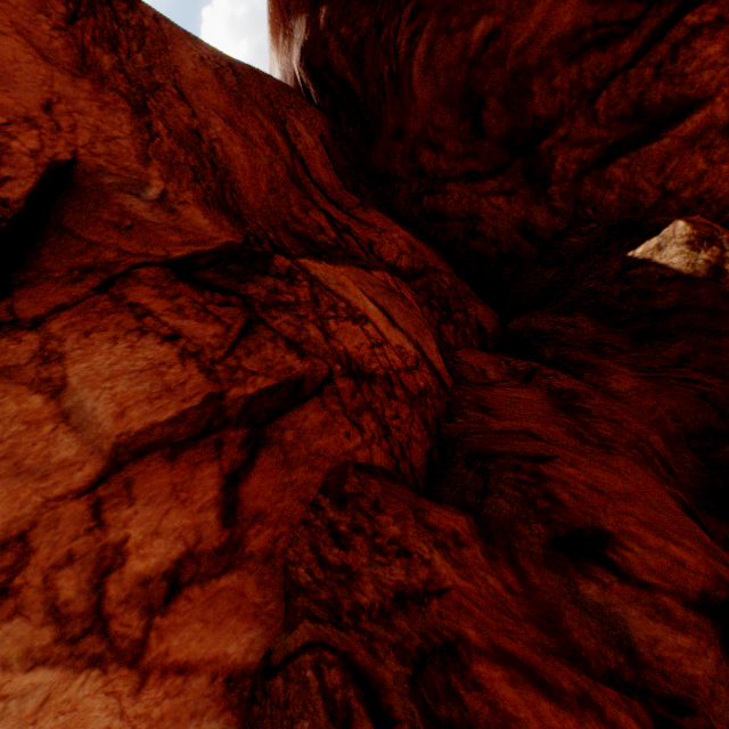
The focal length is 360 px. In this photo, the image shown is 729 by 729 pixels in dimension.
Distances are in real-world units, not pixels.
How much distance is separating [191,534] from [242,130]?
23.3 feet

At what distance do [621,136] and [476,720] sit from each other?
9325 mm

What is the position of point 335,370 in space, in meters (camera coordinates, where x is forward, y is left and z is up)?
(4.12, 0.33, -0.07)

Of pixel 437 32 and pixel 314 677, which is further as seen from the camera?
pixel 437 32

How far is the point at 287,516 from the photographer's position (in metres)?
2.96

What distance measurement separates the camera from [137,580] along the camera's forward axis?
2422mm

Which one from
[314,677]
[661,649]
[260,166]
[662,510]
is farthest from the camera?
[260,166]

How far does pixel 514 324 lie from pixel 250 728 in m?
7.84

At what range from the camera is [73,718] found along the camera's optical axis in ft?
6.73

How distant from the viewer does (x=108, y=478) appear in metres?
2.70

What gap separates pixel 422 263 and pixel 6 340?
7.12m

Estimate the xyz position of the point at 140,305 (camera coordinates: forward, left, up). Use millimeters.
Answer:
(3666, 2251, 590)

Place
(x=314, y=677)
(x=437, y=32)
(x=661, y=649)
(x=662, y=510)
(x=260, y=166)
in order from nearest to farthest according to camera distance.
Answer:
1. (x=314, y=677)
2. (x=661, y=649)
3. (x=662, y=510)
4. (x=260, y=166)
5. (x=437, y=32)

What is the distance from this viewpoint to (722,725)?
201 centimetres

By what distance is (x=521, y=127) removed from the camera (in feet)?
25.7

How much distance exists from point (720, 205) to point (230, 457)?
10.1m

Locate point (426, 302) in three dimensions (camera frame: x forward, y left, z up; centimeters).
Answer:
(787, -134, 134)

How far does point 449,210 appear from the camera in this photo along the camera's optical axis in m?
10.0

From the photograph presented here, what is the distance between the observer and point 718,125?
21.3ft

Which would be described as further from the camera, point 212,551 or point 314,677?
point 212,551

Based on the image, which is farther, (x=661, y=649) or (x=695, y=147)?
(x=695, y=147)

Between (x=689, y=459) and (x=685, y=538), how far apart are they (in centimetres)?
238

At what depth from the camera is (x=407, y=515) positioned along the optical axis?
9.07 ft
